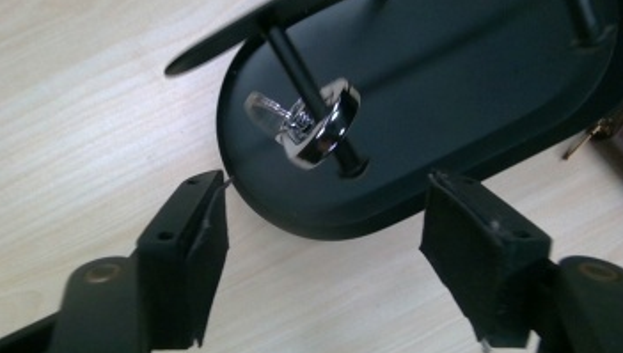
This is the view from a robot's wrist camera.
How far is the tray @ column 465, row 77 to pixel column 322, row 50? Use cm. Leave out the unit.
10.2
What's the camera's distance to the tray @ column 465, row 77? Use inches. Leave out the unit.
10.7
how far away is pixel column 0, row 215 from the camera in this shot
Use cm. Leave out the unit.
25.3
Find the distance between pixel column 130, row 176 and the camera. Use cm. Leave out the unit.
26.0
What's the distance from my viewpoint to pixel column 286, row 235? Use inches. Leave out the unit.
11.0
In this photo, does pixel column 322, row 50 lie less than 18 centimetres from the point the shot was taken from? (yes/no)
no
